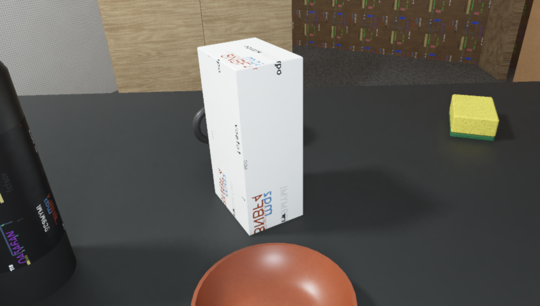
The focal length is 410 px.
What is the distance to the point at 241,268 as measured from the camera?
0.348 m

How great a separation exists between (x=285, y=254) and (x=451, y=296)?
0.458 ft

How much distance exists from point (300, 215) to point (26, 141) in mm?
260

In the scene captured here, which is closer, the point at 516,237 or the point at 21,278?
the point at 21,278

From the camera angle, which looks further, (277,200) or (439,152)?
(439,152)

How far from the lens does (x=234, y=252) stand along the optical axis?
34.9cm

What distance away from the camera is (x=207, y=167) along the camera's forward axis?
1.741 feet

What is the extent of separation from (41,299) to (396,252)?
0.315 m

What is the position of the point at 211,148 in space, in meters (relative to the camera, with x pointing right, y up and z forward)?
(-0.064, 0.005, 0.446)

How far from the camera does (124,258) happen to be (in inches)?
15.32

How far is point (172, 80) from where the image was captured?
206.1 centimetres

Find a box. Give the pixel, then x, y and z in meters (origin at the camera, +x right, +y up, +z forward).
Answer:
(255, 129), at (-0.013, 0.020, 0.360)

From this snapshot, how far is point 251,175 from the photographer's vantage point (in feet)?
1.244

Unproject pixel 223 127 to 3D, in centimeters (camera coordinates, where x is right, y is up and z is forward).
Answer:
(-4.5, 2.4, 39.2)

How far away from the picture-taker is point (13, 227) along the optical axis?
312 millimetres

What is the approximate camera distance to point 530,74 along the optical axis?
216.2cm

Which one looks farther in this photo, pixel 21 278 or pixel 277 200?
pixel 277 200

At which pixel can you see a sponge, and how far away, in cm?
(473, 117), 55.7 cm

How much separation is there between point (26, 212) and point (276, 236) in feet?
0.715
